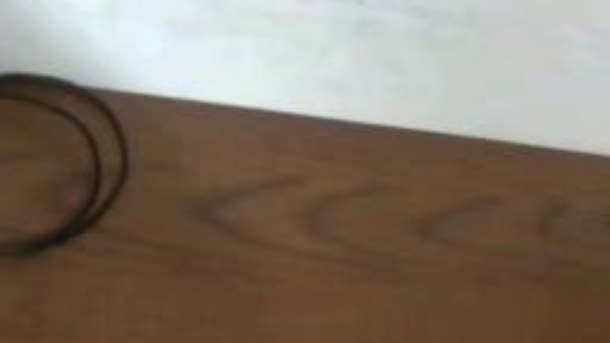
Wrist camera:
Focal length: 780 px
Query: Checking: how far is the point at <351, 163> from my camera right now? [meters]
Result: 0.686
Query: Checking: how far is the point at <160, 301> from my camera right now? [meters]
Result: 0.555
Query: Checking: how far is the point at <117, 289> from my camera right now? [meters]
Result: 0.549
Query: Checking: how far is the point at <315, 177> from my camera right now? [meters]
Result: 0.664
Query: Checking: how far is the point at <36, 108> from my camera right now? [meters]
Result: 0.606
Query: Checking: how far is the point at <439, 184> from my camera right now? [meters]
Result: 0.711
